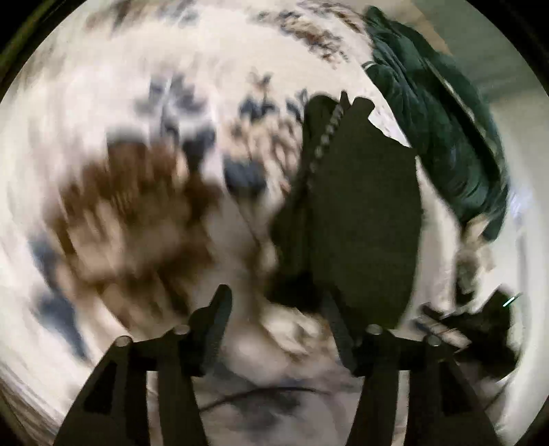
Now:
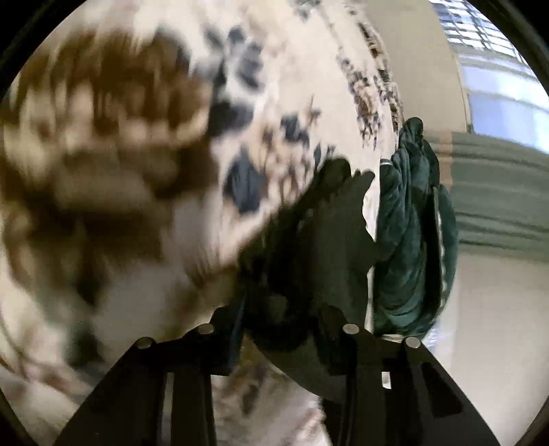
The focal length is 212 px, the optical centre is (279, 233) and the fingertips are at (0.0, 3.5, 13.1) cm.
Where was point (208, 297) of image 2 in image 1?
[263, 269]
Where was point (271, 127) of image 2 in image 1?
[234, 123]
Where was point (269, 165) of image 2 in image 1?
[253, 151]
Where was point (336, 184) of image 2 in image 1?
[324, 123]
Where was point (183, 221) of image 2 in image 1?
[216, 231]
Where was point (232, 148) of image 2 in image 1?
[216, 163]
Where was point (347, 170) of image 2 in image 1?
[328, 102]
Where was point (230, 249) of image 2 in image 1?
[261, 227]
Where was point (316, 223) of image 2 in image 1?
[323, 172]
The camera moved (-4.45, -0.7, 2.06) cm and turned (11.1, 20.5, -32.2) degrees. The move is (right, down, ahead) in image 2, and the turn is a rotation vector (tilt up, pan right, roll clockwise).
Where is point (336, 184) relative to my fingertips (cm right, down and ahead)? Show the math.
In image 1: (324, 123)
Lens distortion: too large to triangulate
Depth ~ 23.3 cm
Right of the camera ~ 6.5 cm
Down from the camera ~ -5.6 cm
From the fingertips = (right, down, depth) - fingertips = (6.5, -5.6, 23.3) - (0.0, 3.5, 13.1) = (6.5, -9.1, 10.2) cm
Would closing now pinch that exact spot? no
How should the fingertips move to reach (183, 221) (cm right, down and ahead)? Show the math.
In image 1: (216, 231)
Lens distortion: small
Corrected for the turn = (216, 231) rotated by (-11.1, -20.5, 32.2) degrees = (125, 210)
Disparity in x = 125 - 183 = -58 px
Pixels from centre = 125 - 279 = -154 px
Depth = (focal length * move right - pixels from centre * move ahead) / disparity = (212 * (-4.45) - (-154) * 2.06) / (-58) = (-943.4 - (-317.24)) / (-58) = -626.16 / (-58) = 10.8 cm
Right of the camera ~ -5.3 cm
Down from the camera ~ -0.6 cm
From the fingertips = (right, down, depth) - fingertips = (-5.3, -0.6, 10.8) - (0.0, 3.5, 13.1) = (-5.3, -4.1, -2.3) cm
Would closing now pinch that exact spot? no
